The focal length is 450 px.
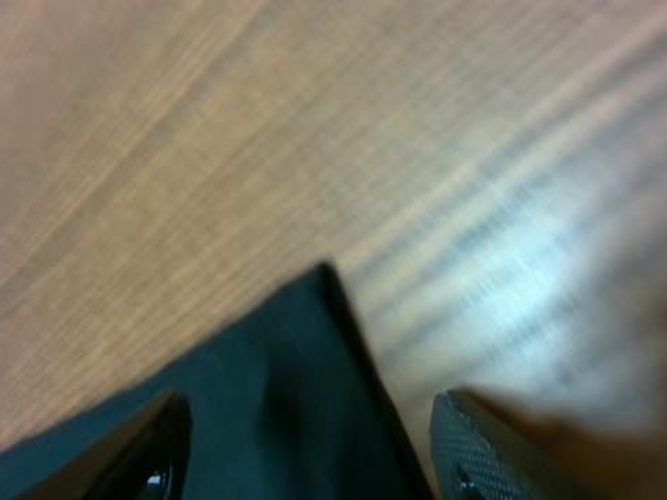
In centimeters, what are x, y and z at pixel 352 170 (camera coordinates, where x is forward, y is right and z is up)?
(12.0, 0.5, 2.1)

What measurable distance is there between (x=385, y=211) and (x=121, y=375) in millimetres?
114

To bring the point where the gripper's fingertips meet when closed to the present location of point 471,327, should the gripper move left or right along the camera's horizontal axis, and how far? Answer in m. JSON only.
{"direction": "right", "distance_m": 0.036}

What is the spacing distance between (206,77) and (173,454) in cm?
12.1

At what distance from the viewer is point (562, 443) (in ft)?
0.296

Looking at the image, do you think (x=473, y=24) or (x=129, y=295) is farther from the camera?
(x=129, y=295)

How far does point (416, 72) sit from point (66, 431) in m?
0.181

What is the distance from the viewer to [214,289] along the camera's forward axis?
0.140 metres

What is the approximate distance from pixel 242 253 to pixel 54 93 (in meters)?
0.145

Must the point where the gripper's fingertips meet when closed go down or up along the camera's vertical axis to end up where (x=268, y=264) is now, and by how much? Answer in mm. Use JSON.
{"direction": "up", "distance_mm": 30}

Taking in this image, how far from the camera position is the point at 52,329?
0.602 ft

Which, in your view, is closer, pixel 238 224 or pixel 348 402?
pixel 348 402

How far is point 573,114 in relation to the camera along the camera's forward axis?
0.096 m

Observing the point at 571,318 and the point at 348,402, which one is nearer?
the point at 571,318

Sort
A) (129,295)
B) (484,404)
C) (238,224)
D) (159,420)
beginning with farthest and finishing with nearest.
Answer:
(129,295)
(238,224)
(484,404)
(159,420)

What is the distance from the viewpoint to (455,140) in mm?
107

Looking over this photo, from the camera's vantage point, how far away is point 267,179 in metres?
0.134

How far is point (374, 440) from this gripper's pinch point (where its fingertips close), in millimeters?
23

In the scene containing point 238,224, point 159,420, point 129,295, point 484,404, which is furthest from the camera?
point 129,295

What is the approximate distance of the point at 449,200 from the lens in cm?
10.7

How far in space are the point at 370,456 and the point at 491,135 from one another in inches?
3.15

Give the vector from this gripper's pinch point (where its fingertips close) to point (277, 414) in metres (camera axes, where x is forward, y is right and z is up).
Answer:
(0.027, -0.010, -0.010)

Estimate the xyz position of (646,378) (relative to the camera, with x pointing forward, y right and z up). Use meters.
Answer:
(0.085, 0.057, -0.024)

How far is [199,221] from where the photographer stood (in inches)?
5.77

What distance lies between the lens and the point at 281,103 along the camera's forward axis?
0.135 meters

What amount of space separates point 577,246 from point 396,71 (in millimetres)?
61

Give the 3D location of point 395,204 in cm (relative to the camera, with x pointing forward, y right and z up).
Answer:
(11.3, 1.5, 1.1)
